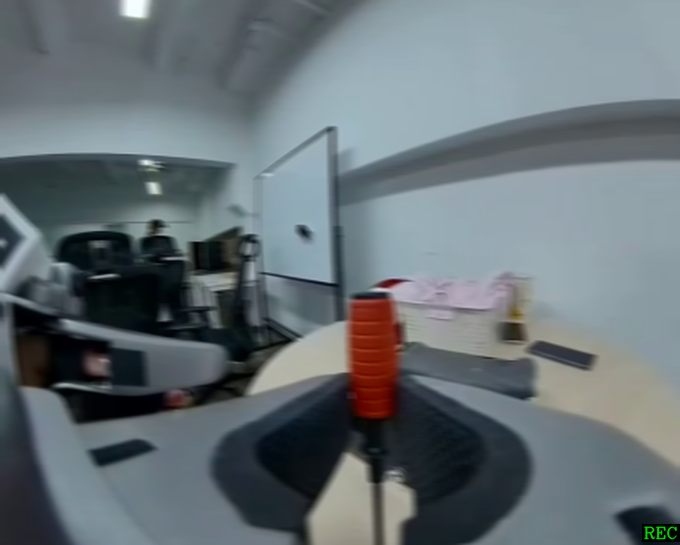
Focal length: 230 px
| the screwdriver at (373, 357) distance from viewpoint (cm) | 10.4 |
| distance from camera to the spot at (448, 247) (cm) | 100.2 |
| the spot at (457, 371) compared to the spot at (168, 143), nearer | spot at (457, 371) |
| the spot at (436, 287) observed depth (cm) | 71.2 |
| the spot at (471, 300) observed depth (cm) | 59.9 |
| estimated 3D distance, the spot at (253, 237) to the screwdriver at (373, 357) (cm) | 160.2 |
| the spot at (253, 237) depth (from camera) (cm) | 155.7 |
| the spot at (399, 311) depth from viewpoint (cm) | 61.1 |
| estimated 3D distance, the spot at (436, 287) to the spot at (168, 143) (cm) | 307.4 |
